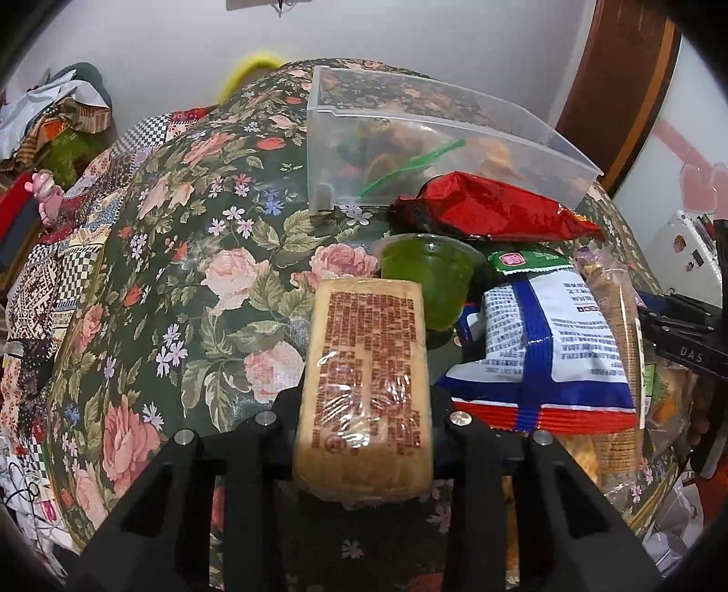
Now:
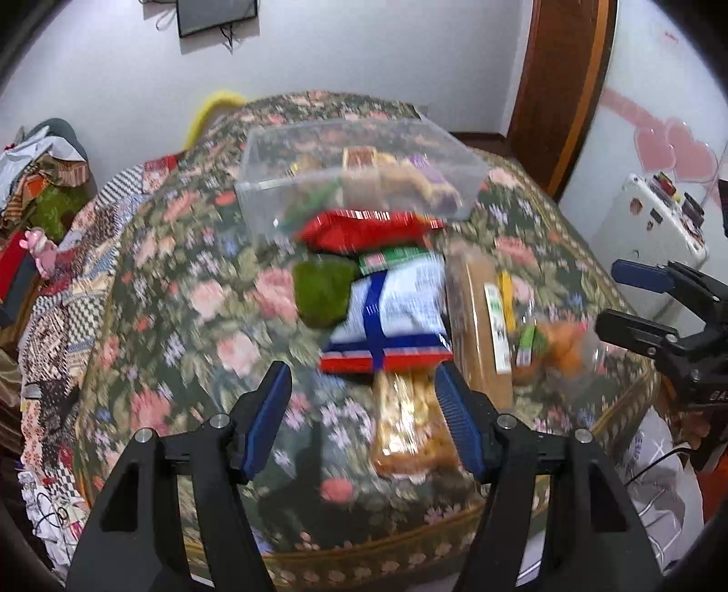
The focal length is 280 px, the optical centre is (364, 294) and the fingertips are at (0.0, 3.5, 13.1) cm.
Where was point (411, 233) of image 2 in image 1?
[559, 232]
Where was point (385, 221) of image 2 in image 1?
[533, 206]
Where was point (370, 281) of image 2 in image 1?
[514, 291]
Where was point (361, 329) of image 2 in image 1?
[516, 366]
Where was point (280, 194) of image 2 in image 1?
[365, 139]
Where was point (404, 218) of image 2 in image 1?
[555, 208]
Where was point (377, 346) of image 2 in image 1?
[534, 395]
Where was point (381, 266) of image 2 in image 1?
[523, 271]
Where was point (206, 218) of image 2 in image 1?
[241, 163]
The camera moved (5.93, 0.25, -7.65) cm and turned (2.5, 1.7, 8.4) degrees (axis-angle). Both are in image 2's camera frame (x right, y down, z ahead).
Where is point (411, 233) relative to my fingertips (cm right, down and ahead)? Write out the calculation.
In image 1: (559, 232)
Lens distortion: too large to triangulate
Depth ≈ 19.9 cm
Right of the camera = (x - centre x) * depth / focal length = (411 - 364) * 19.9 / 280 = 3.3 cm
Down from the camera = (y - centre y) * depth / focal length = (233 - 294) * 19.9 / 280 = -4.3 cm
Offset = (right, down, depth) - fingertips = (3.3, -4.3, 19.9) - (0.0, 3.5, 13.1) = (3.3, -7.8, 6.8) cm
Would the fingertips close on that exact spot? no
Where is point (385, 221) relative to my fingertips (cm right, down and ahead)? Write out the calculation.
In image 1: (533, 206)
Lens distortion: too large to triangulate
Depth ≈ 19.8 cm
Right of the camera = (x - centre x) * depth / focal length = (385 - 364) * 19.8 / 280 = 1.5 cm
Down from the camera = (y - centre y) * depth / focal length = (221 - 294) * 19.8 / 280 = -5.2 cm
Offset = (right, down, depth) - fingertips = (1.5, -5.2, 19.8) - (0.0, 3.5, 13.1) = (1.5, -8.7, 6.7) cm
Would the fingertips close on that exact spot? no
